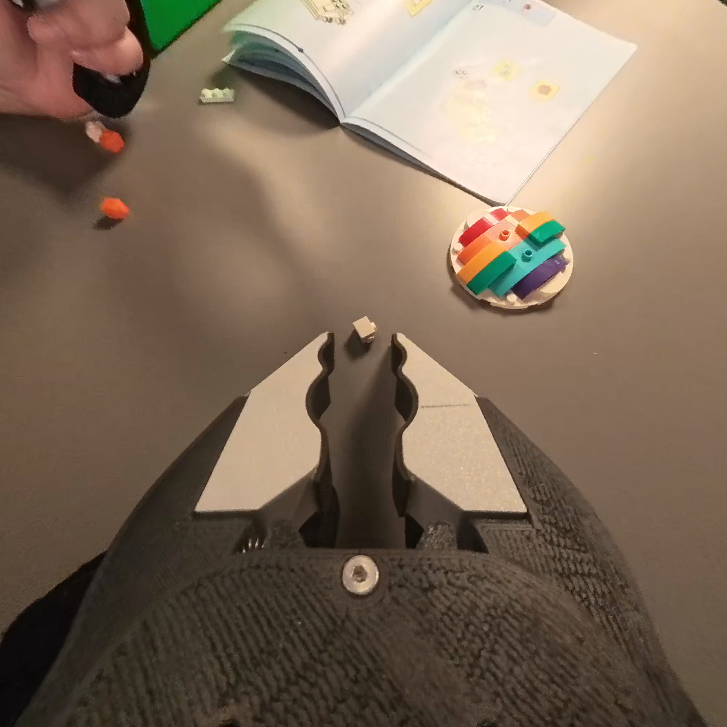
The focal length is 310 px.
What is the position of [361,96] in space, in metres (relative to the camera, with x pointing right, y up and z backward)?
(-0.001, 0.183, -0.209)

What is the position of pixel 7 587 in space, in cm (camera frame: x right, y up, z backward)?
(-15.5, -9.8, -13.3)

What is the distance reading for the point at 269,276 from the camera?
0.174 m

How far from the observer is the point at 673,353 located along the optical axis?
146 millimetres

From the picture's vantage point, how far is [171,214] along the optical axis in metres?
0.193

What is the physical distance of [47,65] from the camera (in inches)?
7.14

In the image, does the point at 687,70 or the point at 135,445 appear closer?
the point at 135,445

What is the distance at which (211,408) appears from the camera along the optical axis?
15.3cm

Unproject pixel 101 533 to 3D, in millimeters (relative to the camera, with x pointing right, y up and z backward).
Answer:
(-118, -77, -138)

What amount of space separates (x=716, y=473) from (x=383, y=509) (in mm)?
142

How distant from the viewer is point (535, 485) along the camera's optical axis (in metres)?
0.068

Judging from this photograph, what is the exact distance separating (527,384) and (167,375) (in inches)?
7.15

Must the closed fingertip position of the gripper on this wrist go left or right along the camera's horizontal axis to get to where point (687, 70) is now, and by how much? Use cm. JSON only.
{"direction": "right", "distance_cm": 21.4}

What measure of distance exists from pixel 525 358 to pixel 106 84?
0.954 feet

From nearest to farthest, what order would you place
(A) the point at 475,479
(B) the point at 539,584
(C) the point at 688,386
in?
(B) the point at 539,584, (A) the point at 475,479, (C) the point at 688,386

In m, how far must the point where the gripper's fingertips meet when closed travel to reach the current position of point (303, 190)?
0.110

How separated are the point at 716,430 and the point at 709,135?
182mm

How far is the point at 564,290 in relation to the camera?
0.523 ft

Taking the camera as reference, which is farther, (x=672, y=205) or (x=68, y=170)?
(x=68, y=170)

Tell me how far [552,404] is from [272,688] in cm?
14.6

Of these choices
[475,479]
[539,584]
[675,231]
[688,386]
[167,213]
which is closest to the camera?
[539,584]

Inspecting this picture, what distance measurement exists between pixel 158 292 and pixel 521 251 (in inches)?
7.91

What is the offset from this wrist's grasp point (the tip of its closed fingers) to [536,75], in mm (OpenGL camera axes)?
(117, 181, -53)

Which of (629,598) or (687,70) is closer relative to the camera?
(629,598)

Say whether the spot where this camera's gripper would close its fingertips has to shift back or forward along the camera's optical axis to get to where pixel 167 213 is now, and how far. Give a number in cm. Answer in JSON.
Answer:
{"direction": "forward", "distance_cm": 4.0}

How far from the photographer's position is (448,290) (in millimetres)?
164

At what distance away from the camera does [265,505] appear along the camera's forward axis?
6.4cm
